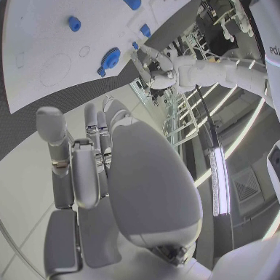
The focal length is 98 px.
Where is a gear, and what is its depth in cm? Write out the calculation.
Location: (110, 58)
Edge pixels: (102, 67), (118, 51)
Size in pixels = sqrt((118 - 102)^2 + (67 - 51)^2) = 23 px
True size ≈ 5.3 cm
Distance = focal length * true size / size in pixels = 98 * 5.3 / 23 = 22.6 cm
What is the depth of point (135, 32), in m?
0.201
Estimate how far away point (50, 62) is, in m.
0.112
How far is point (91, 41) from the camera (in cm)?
14.4
